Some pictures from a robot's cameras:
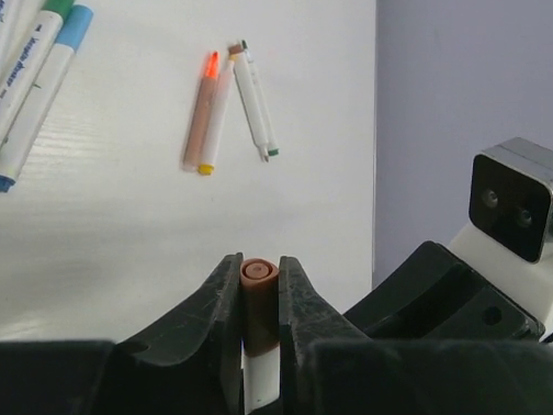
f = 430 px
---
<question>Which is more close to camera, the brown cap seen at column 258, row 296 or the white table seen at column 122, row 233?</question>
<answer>brown cap</answer>
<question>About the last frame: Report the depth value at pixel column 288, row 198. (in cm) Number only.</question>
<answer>47.0</answer>
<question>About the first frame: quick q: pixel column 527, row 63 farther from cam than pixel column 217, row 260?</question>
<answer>Yes</answer>
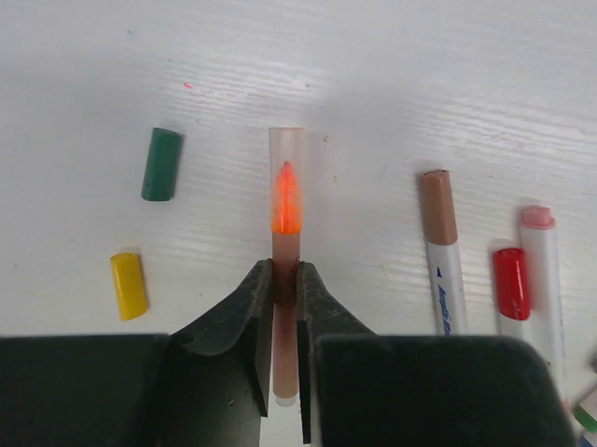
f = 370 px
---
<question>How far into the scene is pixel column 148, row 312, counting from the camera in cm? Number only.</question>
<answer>18.2</answer>
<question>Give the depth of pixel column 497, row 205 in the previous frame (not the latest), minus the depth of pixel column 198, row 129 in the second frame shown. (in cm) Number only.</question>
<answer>2.8</answer>
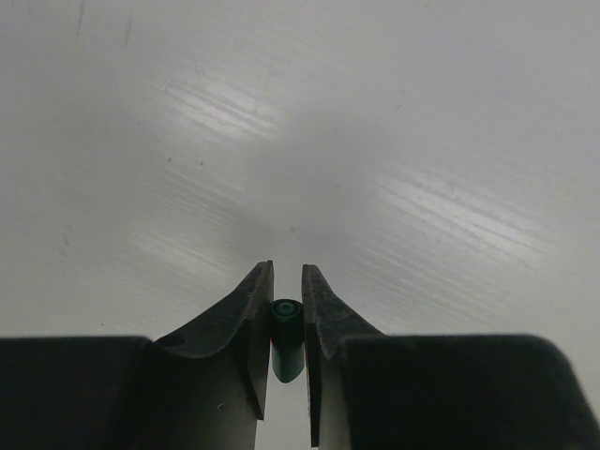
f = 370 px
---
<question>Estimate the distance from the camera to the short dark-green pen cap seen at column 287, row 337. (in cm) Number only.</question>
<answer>12.3</answer>
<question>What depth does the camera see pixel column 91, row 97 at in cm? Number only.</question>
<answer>17.1</answer>
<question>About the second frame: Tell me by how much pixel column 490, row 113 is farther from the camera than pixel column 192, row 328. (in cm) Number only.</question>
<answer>6.6</answer>
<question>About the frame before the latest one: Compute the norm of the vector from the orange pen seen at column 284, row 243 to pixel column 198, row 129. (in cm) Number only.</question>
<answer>6.5</answer>
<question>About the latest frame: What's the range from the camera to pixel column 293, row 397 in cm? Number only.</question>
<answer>20.6</answer>
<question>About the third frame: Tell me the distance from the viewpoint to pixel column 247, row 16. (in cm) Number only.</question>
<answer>16.7</answer>
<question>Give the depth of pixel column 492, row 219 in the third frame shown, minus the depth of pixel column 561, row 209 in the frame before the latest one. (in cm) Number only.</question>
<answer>3.5</answer>
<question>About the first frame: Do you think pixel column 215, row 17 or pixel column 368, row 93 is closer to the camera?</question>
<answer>pixel column 215, row 17</answer>
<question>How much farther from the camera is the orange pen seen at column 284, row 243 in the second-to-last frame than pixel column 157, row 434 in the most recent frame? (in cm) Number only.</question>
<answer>9.5</answer>
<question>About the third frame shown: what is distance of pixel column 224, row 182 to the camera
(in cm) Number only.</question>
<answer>18.1</answer>
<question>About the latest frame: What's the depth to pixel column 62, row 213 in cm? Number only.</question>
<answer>18.1</answer>
